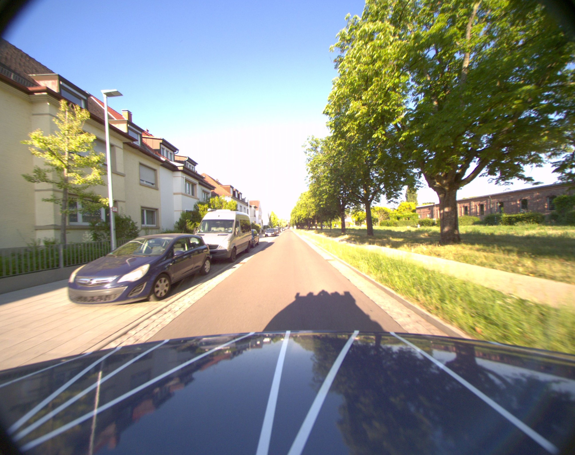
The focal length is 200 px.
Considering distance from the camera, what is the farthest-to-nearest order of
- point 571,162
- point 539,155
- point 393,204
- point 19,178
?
point 393,204 → point 539,155 → point 571,162 → point 19,178

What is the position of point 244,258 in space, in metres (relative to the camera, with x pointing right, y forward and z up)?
(-2.58, 11.72, -1.66)

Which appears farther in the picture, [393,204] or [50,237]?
[393,204]

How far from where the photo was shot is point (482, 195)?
47264 mm

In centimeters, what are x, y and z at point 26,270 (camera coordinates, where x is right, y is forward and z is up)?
(-736, 567, -115)

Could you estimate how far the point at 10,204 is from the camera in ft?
24.3

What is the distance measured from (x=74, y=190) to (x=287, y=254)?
10269 millimetres

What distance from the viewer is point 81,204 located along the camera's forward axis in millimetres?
7693

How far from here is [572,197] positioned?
2466 cm

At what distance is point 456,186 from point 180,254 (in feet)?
39.1

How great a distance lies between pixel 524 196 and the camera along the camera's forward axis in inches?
1543

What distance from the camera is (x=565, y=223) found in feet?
74.2

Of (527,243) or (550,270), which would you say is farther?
(527,243)

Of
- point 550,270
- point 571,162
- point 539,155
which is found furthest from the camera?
point 539,155

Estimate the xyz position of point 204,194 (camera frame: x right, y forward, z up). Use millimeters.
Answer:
(-10483, 25287, 4343)

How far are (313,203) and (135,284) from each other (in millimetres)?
44209

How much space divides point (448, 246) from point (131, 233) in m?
15.1

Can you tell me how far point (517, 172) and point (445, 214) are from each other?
500 cm

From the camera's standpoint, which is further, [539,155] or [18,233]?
[539,155]

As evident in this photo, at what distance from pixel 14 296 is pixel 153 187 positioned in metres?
12.0

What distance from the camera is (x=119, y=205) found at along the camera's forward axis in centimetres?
1132

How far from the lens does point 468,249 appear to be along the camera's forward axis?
8105mm

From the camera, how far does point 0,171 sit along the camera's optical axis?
23.6ft
